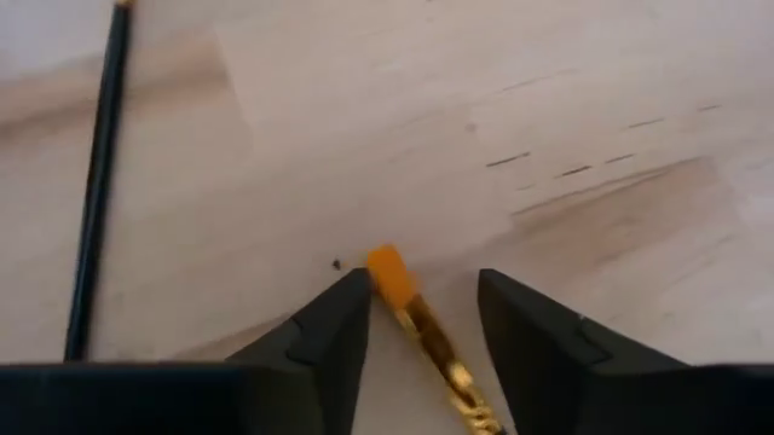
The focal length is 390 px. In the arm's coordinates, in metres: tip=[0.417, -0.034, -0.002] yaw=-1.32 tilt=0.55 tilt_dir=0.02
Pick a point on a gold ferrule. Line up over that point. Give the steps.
Gold ferrule: pixel (411, 313)
Going straight down, the gripper lands at: (426, 289)
Gap right in the image ≈ -0.005 m
Gap up in the image ≈ -0.007 m
Image right, in the arm's axes = (cos(yaw), sin(yaw)) = (cos(-1.32), sin(-1.32)) = (0.248, -0.969)
Image up, in the arm's axes = (-sin(yaw), cos(yaw)) = (0.969, 0.248)
Move = gap right × image right + gap up × image up = -0.005 × (0.248, -0.969) + (-0.007) × (0.969, 0.248) = (-0.008, 0.003) m
New position = tip + move = (0.417, -0.034) + (-0.008, 0.003) = (0.409, -0.031) m
Length of the move = √((-0.008)² + 0.003²) = 0.009 m
Already lined up (within 0.02 m)? 0.009 < 0.02, so yes
